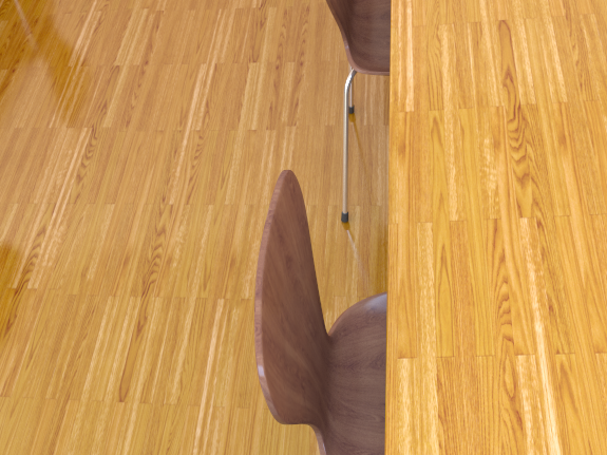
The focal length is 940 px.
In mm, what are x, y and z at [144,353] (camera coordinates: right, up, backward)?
(-344, -272, -2019)

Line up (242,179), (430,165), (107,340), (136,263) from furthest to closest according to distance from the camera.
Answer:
1. (242,179)
2. (136,263)
3. (107,340)
4. (430,165)

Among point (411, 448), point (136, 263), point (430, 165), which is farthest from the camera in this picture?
point (136, 263)

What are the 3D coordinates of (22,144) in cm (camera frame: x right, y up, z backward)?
(-77, 23, -261)

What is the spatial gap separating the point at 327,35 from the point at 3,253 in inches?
44.4

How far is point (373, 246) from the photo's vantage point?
215 centimetres

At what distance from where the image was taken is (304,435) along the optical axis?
1.82 meters

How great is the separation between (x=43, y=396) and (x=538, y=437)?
123 cm

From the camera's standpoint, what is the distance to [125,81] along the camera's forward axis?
2752 mm

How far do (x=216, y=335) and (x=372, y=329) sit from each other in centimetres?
61

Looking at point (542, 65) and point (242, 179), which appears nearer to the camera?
point (542, 65)

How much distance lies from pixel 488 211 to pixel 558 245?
116 millimetres

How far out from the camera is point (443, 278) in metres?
1.25

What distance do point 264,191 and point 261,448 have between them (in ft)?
2.43

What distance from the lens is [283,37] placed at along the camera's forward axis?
2807 millimetres

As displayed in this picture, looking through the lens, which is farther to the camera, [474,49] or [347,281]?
[347,281]

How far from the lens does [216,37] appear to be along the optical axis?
285 cm

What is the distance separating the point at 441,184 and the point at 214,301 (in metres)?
0.85

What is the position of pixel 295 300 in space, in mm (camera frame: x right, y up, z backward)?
(-12, -102, -1310)

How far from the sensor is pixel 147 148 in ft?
8.27

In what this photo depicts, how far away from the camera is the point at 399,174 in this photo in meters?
1.41

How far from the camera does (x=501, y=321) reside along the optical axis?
3.90 ft

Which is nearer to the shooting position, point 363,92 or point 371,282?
point 371,282
